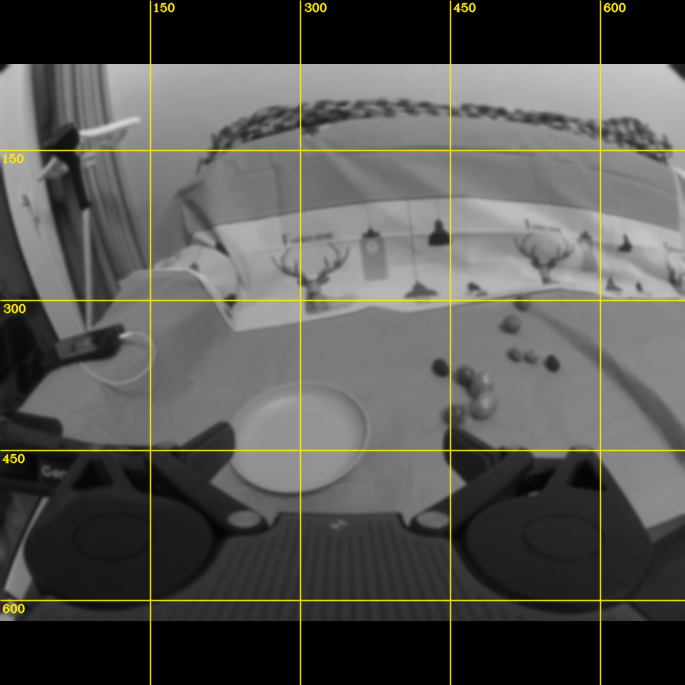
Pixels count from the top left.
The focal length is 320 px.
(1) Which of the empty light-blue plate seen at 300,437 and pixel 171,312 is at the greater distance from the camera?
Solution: pixel 171,312
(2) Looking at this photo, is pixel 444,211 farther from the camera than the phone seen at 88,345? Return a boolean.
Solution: true
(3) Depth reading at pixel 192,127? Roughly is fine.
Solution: 30 inches
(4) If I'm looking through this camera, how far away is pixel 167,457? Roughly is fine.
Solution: 3 inches
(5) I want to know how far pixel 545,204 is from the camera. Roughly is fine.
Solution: 25 inches
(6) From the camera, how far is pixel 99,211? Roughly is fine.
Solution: 26 inches
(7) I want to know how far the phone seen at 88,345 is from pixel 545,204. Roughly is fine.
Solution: 40 inches
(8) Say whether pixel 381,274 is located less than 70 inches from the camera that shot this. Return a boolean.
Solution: true
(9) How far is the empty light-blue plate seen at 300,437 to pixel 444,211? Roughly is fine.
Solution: 23 inches
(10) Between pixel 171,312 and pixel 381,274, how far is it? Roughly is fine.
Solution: 19 inches
